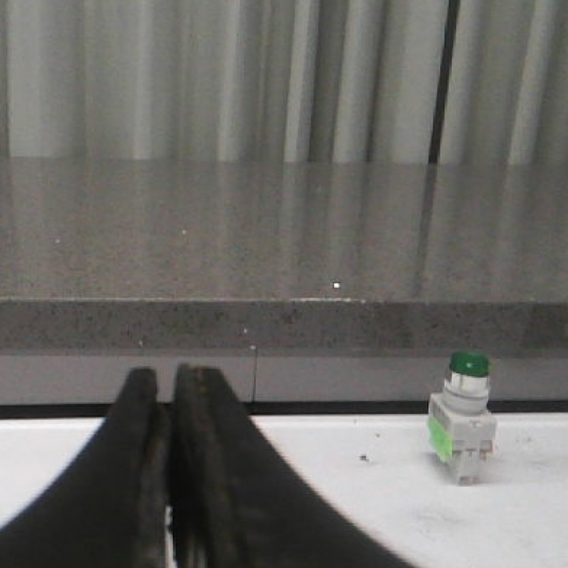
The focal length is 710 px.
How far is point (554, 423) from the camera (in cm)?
54.8
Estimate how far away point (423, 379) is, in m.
0.560
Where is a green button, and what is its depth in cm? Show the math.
Location: (464, 436)
Edges: (461, 352), (461, 483)
Span in the image = 483 - 352 = 131 px
Physical span ≈ 8.5 cm
Depth = focal length · physical span / span in the image = 710 · 8.5 / 131 = 46.1 cm
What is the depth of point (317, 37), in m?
1.074
